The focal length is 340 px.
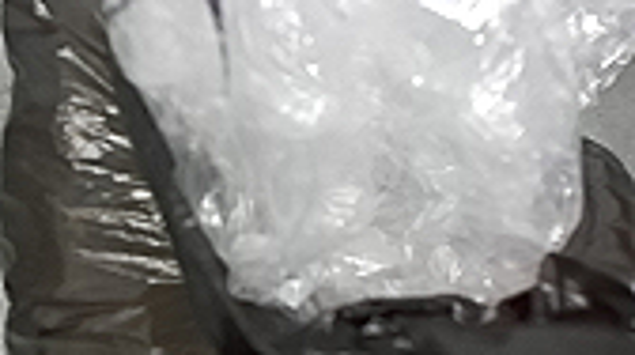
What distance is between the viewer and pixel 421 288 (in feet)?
0.48

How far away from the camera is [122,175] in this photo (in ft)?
0.51

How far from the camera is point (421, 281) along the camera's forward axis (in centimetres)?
14.7

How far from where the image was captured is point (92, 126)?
15.2 centimetres

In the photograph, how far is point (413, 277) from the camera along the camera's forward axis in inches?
5.83

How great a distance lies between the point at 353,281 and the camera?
5.63 inches

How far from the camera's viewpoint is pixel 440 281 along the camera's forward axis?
5.73 inches

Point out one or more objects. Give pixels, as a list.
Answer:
- trash bag (103,198)

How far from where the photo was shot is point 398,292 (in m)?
0.15
